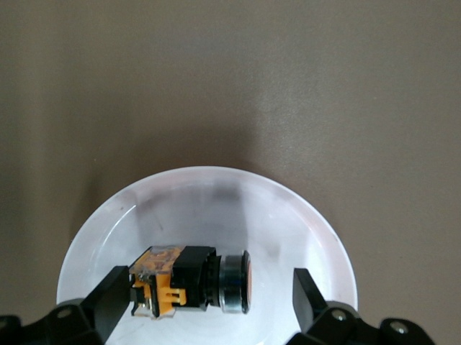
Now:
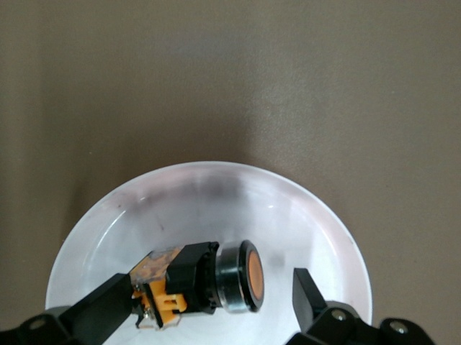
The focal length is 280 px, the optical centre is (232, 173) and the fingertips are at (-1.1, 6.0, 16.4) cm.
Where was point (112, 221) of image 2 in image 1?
[115, 221]
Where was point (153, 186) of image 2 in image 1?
[154, 189]
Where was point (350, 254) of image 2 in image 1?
[336, 252]
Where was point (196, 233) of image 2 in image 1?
[193, 233]
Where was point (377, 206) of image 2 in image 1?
[362, 206]
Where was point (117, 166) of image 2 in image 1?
[121, 170]
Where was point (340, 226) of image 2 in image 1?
[325, 225]
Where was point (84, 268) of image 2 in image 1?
[91, 264]
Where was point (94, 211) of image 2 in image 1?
[99, 213]
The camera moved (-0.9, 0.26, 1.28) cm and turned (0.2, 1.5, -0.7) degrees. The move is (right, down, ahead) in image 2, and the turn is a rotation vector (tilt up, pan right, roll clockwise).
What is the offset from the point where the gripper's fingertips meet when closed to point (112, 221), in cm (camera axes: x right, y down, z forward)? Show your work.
In image 1: (115, 221)
Lens distortion: small
Without the rotation = (115, 221) rotated by (-0.2, -1.5, 0.7) degrees = (106, 221)
Disparity in x = 106 - 112 = -6 px, too small to triangulate
Estimated depth ≈ 15.9 cm
Right of the camera = (x - centre x) * depth / focal length = (112 - 232) * 15.9 / 280 = -6.8 cm
Down from the camera = (y - centre y) * depth / focal length = (221 - 173) * 15.9 / 280 = 2.7 cm
From the fingertips = (right, down, depth) - fingertips = (-6.8, 2.7, 15.9) - (-1.1, 6.0, 16.4) = (-5.7, -3.3, -0.5) cm
Is that point where the fingertips would close? no
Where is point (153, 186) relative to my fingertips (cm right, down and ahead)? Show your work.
In image 1: (154, 189)
Lens distortion: small
Without the rotation = (154, 189) rotated by (-0.2, -1.5, 0.7) degrees = (146, 189)
Disparity in x = 146 - 153 = -7 px, too small to triangulate
Estimated depth ≈ 15.4 cm
Right of the camera = (x - centre x) * depth / focal length = (153 - 232) * 15.4 / 280 = -4.3 cm
Down from the camera = (y - centre y) * depth / focal length = (186 - 173) * 15.4 / 280 = 0.7 cm
From the fingertips = (right, down, depth) - fingertips = (-4.3, 0.7, 15.4) - (-1.1, 6.0, 16.4) = (-3.2, -5.3, -1.0) cm
Is that point where the fingertips would close? no
